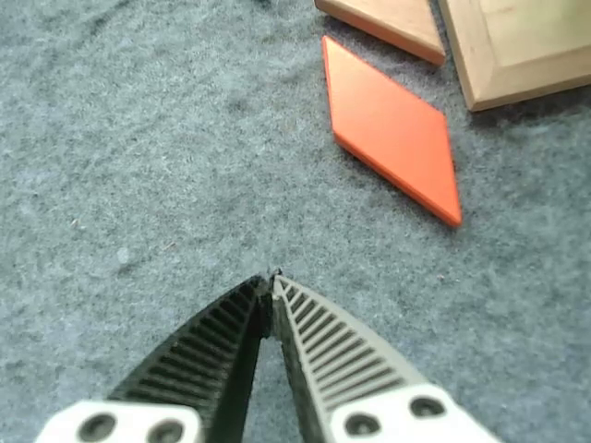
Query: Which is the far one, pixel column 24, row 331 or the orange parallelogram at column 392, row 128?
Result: pixel column 24, row 331
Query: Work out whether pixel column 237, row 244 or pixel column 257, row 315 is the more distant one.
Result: pixel column 237, row 244
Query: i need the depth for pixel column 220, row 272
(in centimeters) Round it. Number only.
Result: 14
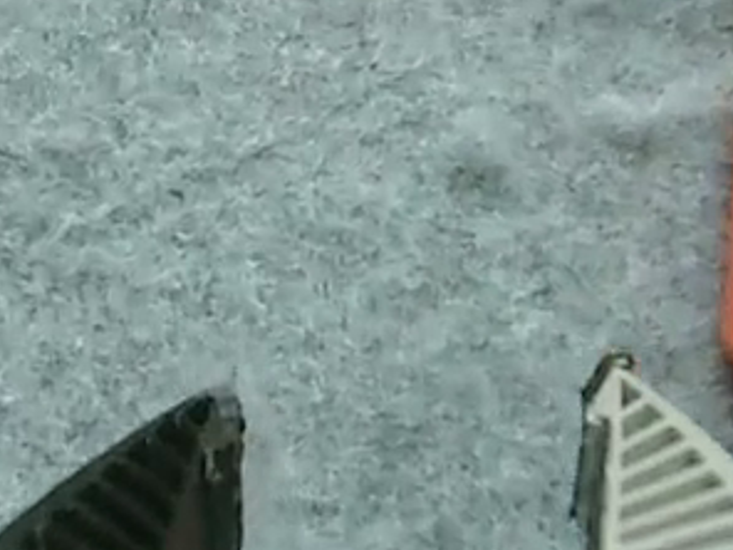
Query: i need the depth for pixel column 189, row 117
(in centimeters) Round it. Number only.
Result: 15
